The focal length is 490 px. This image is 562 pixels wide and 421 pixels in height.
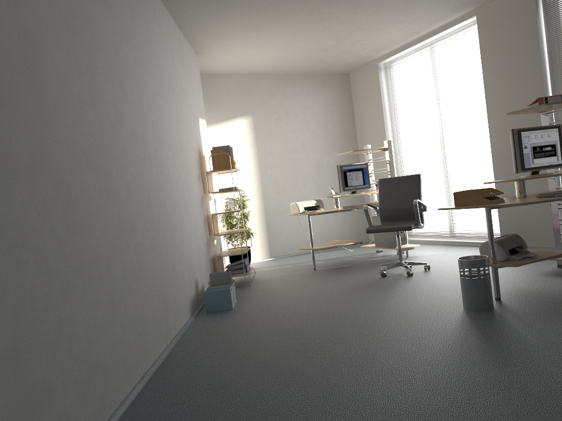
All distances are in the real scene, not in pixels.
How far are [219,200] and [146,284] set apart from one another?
14.3ft

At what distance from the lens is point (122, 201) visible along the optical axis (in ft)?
9.54

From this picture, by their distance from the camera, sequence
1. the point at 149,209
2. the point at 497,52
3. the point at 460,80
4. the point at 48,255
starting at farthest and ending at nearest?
the point at 460,80 > the point at 497,52 > the point at 149,209 > the point at 48,255

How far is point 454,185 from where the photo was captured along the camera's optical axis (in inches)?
274

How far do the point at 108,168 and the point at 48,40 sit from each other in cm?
77

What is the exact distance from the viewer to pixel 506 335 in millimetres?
2885

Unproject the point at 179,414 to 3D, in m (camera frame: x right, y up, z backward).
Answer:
(-0.49, -0.99, -2.35)

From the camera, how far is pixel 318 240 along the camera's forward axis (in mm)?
8226

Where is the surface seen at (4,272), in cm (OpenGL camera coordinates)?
(-94, -21, -165)

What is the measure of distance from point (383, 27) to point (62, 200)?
5291mm

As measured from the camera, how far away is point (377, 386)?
7.83ft

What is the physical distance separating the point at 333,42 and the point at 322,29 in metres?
0.63

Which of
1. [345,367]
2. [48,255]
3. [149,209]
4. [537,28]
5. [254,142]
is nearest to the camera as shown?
[48,255]

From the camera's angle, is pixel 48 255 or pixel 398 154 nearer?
pixel 48 255

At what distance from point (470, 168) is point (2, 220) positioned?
20.2 ft

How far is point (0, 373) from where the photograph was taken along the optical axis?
1565mm

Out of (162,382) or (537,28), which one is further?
(537,28)

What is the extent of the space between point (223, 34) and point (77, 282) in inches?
172

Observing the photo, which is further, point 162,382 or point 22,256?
point 162,382

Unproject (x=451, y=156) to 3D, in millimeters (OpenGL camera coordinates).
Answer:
(2384, 754, -6788)

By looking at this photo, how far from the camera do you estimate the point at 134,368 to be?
2757mm

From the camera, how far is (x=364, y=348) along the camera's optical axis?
297 centimetres

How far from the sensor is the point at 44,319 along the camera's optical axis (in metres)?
1.87
